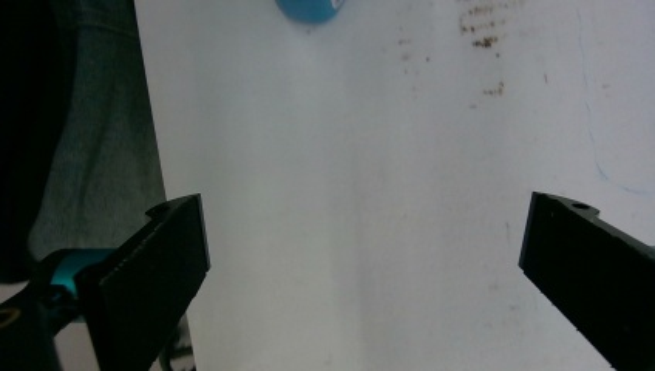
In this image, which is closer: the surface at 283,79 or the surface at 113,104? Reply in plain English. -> Between the surface at 283,79 and the surface at 113,104, the one closer to the camera is the surface at 283,79.
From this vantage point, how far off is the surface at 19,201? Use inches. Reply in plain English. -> The camera is separated from the surface at 19,201 by 11.5 inches.
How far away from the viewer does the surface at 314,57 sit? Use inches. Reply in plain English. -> Relative to the camera, the surface at 314,57 sits at a depth of 9.2 inches.
